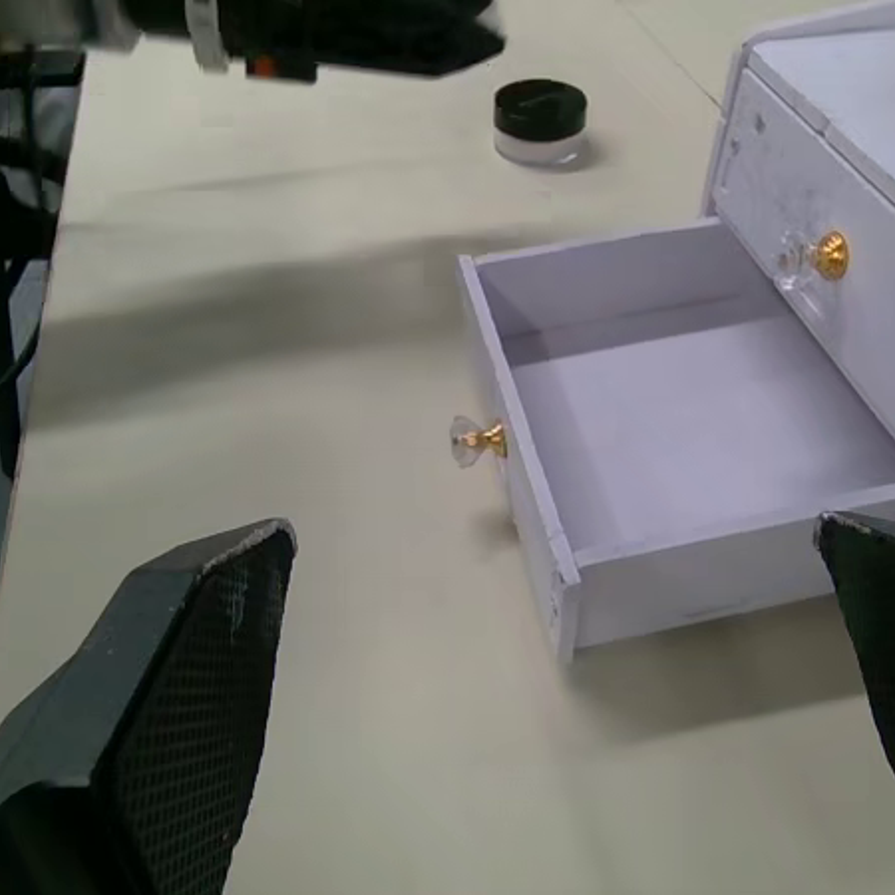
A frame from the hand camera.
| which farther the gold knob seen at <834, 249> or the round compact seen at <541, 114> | the round compact |
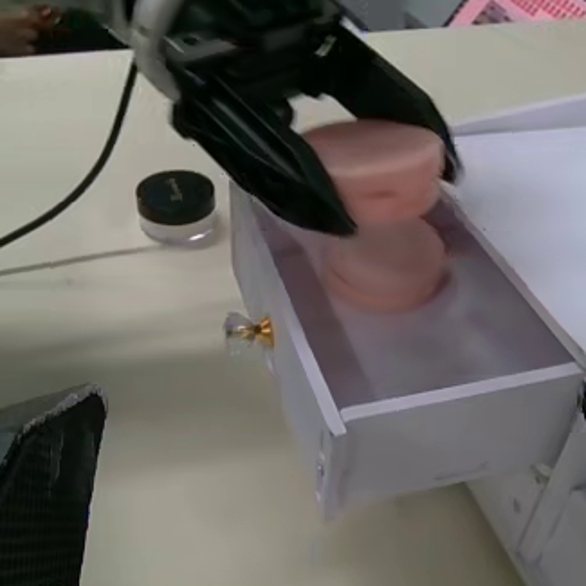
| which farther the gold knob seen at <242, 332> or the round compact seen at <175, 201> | the round compact |
